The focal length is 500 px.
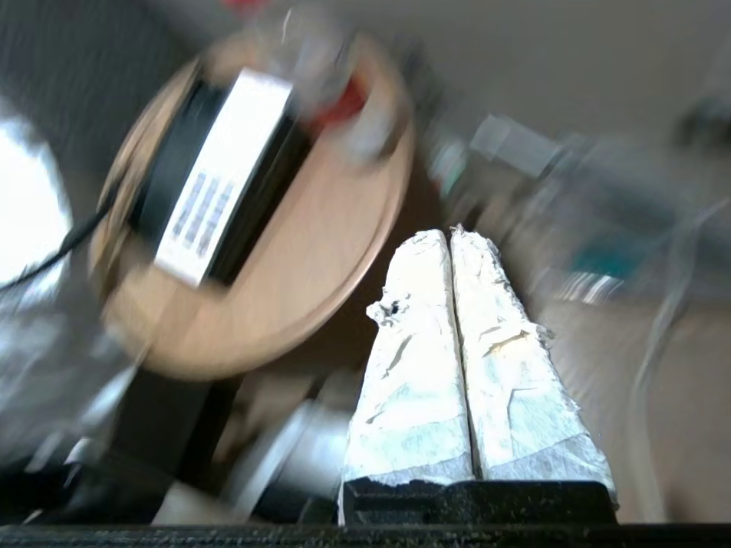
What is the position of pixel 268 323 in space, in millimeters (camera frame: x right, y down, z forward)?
(-88, 46, 464)

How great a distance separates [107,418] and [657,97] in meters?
0.839

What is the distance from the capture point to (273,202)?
49.5 centimetres

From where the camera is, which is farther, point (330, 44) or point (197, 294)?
point (197, 294)

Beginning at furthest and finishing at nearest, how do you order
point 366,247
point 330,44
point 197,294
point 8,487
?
point 8,487 > point 197,294 > point 366,247 > point 330,44

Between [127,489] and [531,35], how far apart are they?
72.8 cm

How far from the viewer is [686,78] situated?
1.740 ft

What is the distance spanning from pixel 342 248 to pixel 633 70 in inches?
16.22

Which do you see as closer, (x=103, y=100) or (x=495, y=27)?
(x=495, y=27)

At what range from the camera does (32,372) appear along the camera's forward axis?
0.721 metres

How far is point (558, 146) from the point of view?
782 mm

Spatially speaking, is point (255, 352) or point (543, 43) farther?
point (543, 43)

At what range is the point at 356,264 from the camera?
1.419 ft

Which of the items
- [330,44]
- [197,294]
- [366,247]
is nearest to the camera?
[330,44]

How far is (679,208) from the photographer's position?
2.152 feet

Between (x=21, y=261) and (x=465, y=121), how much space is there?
2.236 feet

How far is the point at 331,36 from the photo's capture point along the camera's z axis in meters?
0.360

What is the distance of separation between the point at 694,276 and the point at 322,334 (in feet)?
2.001

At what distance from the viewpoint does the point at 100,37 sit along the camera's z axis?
66.2 cm

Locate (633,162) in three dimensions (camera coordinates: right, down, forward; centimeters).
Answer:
(38.6, -16.0, 68.2)

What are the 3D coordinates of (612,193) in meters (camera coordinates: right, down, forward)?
(0.388, -0.126, 0.748)

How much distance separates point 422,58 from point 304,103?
362 mm

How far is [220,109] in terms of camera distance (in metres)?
0.506
